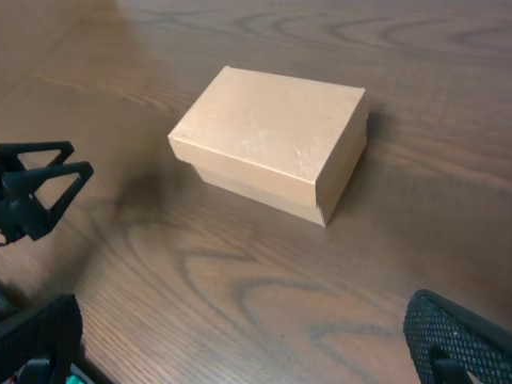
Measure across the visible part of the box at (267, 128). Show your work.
Actual span ≈ 21.2 cm
Edge pixels: (195, 102), (355, 161)
Apparent span = √((355 - 195)² + (161 - 102)²) = 171 px
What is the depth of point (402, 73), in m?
0.50
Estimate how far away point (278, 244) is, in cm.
42.4
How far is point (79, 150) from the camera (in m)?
0.64
